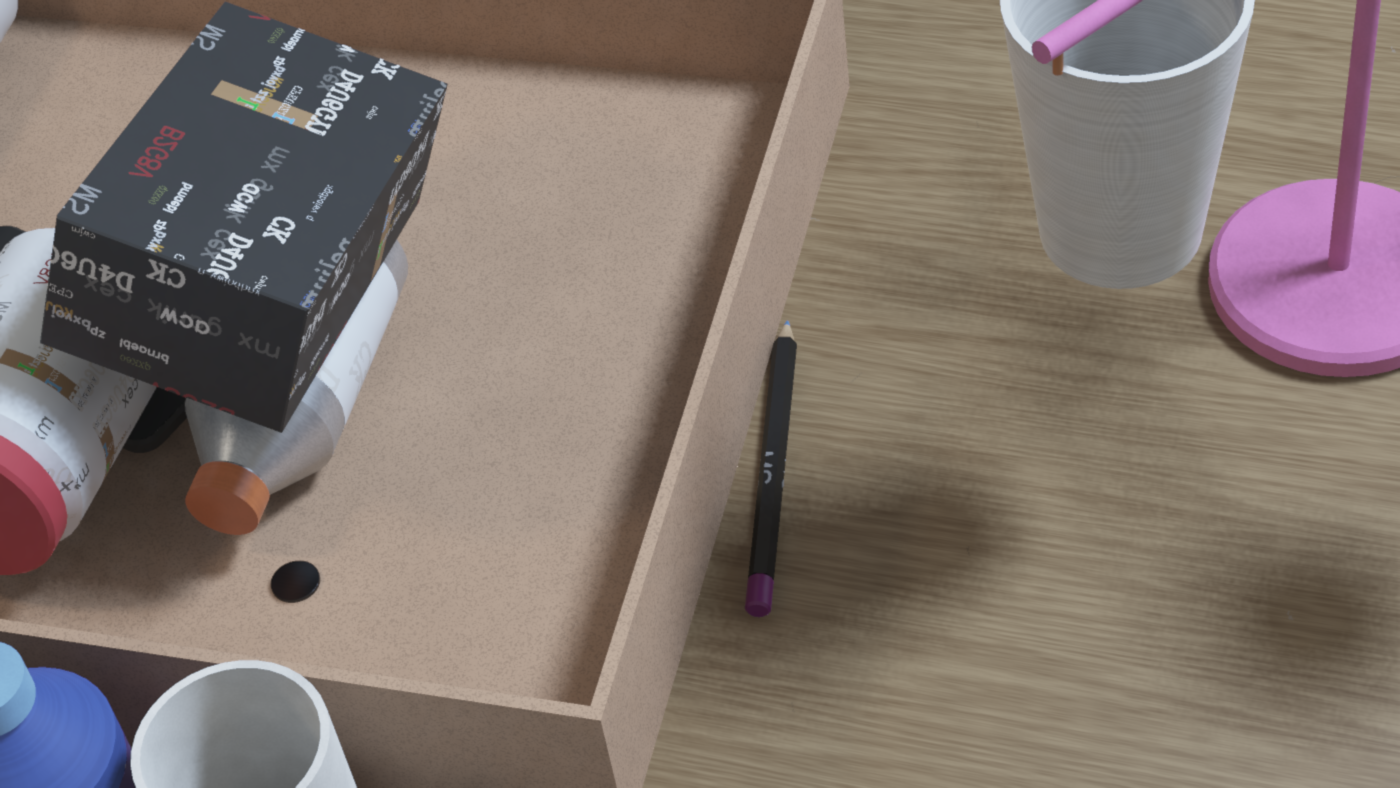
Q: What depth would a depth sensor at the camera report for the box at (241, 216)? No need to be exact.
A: Roughly 38 in
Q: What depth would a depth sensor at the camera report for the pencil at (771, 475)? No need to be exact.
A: Roughly 41 in
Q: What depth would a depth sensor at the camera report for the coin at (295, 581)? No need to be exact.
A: Roughly 41 in
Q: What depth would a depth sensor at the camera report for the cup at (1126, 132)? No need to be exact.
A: Roughly 33 in
